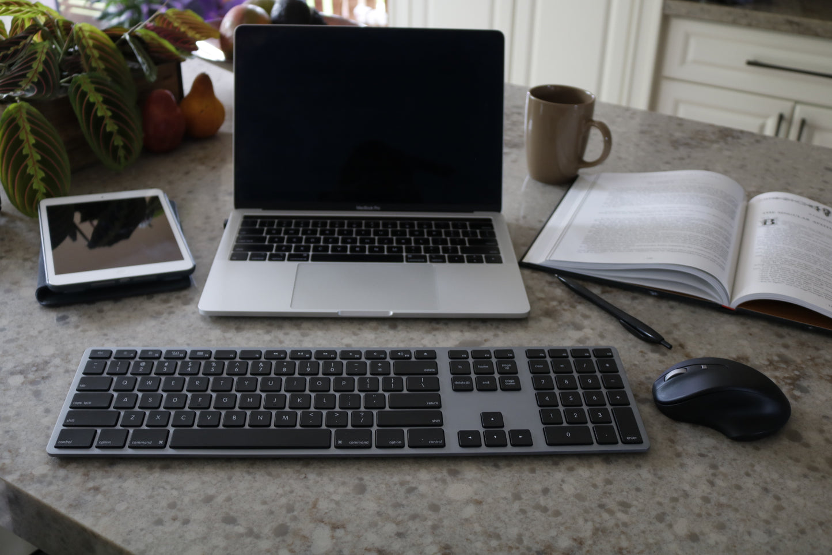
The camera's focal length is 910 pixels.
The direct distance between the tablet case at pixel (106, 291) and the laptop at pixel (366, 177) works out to 27.5cm.
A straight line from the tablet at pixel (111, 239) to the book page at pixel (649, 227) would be 52.0cm long.
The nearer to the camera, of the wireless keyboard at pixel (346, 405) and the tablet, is the wireless keyboard.
